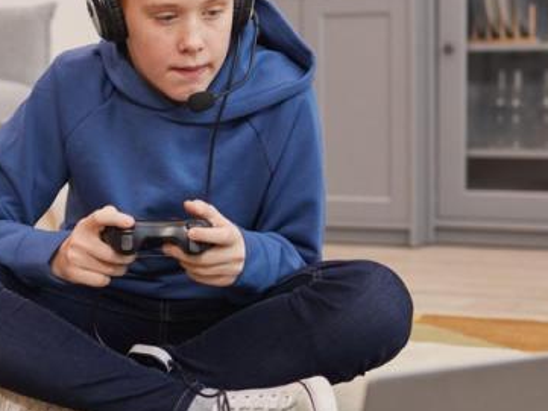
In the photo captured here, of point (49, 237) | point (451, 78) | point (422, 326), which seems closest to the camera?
point (49, 237)

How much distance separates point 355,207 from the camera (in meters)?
3.94

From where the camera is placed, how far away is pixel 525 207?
385 cm

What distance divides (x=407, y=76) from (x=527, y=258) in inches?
24.1

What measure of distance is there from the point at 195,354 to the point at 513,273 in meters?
1.77

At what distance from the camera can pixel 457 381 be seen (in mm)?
1020

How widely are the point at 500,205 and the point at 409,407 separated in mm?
2931

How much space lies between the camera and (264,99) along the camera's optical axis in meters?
1.65

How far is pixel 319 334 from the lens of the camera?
1.59 m

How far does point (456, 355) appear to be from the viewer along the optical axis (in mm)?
2203

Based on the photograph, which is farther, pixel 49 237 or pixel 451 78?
pixel 451 78

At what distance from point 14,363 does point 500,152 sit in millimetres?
2553

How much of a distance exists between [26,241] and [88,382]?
0.57ft

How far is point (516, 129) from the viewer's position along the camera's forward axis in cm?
390

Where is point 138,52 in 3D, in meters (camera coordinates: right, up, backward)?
(-0.15, 0.18, -1.60)

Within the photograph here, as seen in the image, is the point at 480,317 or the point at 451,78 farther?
the point at 451,78

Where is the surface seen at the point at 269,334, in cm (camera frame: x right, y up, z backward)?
(-1, -15, -162)

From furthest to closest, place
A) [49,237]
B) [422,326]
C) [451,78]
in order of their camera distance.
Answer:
1. [451,78]
2. [422,326]
3. [49,237]

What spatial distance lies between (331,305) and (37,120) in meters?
0.42

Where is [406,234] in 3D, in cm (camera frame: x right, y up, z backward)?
(36, -8, -391)

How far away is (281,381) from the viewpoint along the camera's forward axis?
5.31 ft

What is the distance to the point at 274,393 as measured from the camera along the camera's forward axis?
1556mm

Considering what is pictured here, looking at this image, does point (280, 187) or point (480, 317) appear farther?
point (480, 317)
